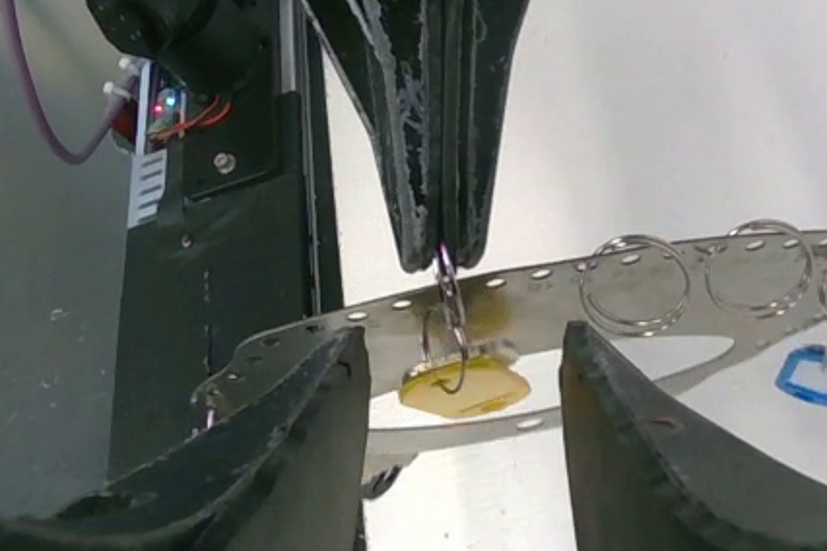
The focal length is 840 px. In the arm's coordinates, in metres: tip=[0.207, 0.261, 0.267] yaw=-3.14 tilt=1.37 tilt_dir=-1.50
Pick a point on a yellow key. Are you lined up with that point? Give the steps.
Yellow key: at (496, 387)
Going straight down, the gripper lands at: (664, 541)
Error right in the picture ≈ -0.005 m
Error up in the picture ≈ 0.003 m
Picture right, in the arm's axes = (cos(yaw), sin(yaw)) = (cos(-3.14), sin(-3.14)) = (-1.000, -0.002)
Picture up, in the arm's axes = (-sin(yaw), cos(yaw)) = (0.002, -1.000)
Move = error right · picture right + error up · picture up = -0.005 · (-1.000, -0.002) + 0.003 · (0.002, -1.000) = (0.005, -0.003) m
Target = tip + move = (0.207, 0.261) + (0.005, -0.003) = (0.212, 0.258) m
Length of the move = √(0.005² + (-0.003)²) = 0.006 m
Lined up (within 0.02 m)? 0.006 < 0.02, so yes
